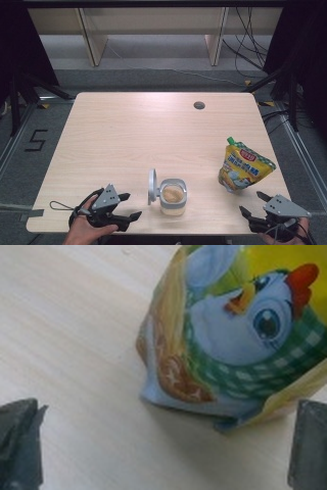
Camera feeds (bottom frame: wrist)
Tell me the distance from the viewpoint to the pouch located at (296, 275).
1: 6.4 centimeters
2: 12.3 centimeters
2
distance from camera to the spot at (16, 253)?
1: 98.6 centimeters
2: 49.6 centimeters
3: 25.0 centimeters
3
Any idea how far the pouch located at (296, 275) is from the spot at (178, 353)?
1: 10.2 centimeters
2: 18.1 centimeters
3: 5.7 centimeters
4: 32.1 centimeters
3
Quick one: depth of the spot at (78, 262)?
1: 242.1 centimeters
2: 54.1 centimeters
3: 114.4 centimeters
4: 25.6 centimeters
4
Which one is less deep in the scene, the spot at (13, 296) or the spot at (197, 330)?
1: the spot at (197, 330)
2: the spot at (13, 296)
1
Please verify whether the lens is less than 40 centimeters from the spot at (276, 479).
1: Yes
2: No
1
